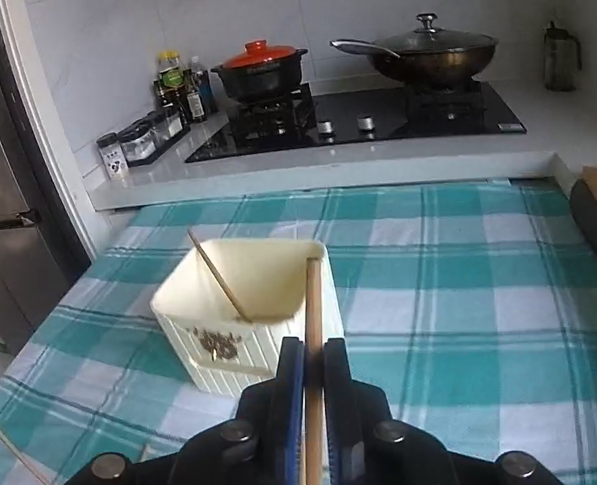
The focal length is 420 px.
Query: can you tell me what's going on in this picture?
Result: a gripper holds a thin wooden stick near a cream container on a teal and white checked cloth, with a stove, a pot and a pan in the background.
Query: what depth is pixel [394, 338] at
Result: The distance from the camera to pixel [394, 338] comes out to 46 cm.
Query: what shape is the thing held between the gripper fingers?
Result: long, thin and straight
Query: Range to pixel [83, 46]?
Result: Pixel [83, 46] is at a depth of 89 cm.
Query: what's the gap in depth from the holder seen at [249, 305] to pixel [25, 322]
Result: Subtracting the depth of the holder seen at [249, 305] from that of pixel [25, 322] gives 87 cm.
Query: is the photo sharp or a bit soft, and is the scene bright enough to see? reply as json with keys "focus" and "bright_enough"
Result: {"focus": "a bit soft", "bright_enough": true}
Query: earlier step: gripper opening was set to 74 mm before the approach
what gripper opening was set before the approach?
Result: 74 mm
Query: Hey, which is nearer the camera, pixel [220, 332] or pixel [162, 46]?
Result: When pixel [220, 332] and pixel [162, 46] are compared by distance to the camera, the closer is pixel [220, 332].
